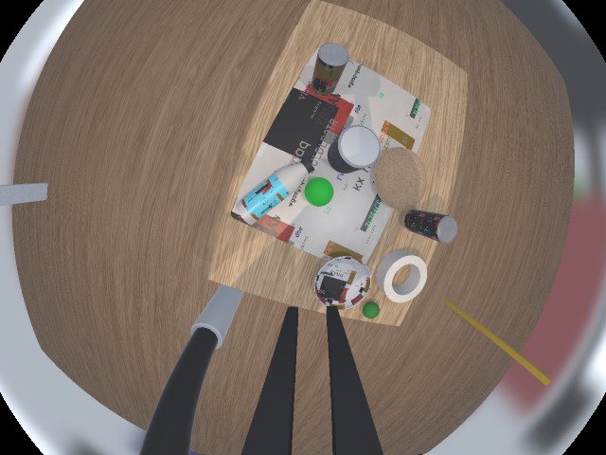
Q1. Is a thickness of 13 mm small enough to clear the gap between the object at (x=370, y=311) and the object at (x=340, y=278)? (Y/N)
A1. Y.

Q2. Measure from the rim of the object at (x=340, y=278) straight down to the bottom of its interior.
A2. 30 mm.

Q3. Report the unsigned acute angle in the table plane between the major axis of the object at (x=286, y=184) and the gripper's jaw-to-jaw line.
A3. 36°.

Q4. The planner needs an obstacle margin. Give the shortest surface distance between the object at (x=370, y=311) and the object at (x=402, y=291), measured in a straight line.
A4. 30 mm.

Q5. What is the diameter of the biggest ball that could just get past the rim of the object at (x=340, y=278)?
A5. 124 mm.

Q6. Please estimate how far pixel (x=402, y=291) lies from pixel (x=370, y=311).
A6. 92 mm.

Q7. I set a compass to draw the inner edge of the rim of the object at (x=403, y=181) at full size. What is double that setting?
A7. 136 mm.

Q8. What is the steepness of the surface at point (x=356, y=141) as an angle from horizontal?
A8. 0°.

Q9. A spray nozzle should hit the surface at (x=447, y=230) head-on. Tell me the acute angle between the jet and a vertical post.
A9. 0°.

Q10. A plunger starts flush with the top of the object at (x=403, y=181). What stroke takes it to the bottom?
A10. 13 mm.

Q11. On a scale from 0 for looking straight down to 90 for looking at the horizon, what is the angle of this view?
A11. 10°.

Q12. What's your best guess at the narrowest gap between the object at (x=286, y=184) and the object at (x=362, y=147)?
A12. 37 mm.

